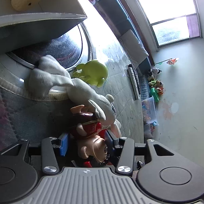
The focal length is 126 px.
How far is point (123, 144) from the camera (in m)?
0.088
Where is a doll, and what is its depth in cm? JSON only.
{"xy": [91, 146], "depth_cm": 12.8}
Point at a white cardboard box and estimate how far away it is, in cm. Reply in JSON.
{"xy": [18, 20], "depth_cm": 6.6}
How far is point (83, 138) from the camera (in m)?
0.137
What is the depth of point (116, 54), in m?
0.462
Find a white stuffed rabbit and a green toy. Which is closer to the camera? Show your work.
White stuffed rabbit: at (83, 88), depth ≈ 17.1 cm
Green toy: at (91, 72), depth ≈ 20.7 cm
Depths: 17.1 < 20.7
Answer: white stuffed rabbit
